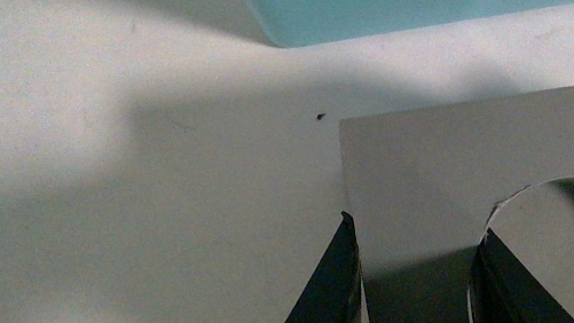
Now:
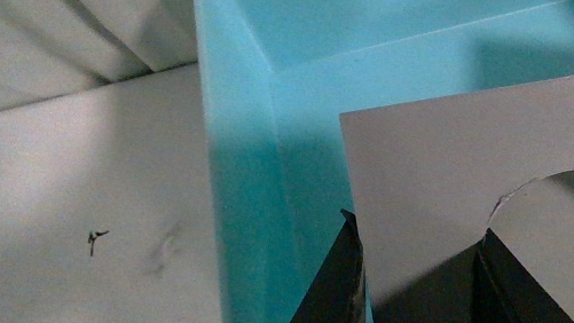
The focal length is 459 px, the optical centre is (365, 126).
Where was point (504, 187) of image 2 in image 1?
moved
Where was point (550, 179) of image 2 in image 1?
moved
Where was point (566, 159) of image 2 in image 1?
moved
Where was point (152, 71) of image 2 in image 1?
out of view
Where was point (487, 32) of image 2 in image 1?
out of view
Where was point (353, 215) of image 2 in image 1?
on the gripper
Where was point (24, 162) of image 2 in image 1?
out of view
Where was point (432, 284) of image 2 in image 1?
moved
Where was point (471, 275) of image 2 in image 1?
on the gripper
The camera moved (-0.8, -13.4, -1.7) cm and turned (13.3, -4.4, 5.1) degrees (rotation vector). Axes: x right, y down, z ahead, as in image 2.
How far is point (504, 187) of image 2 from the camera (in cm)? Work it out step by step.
Same point in image 1: it moved, so can't triangulate
Estimated depth: about 9.0 cm
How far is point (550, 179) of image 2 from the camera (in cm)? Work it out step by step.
Same point in image 1: it moved, so can't triangulate
Estimated depth: about 10.1 cm
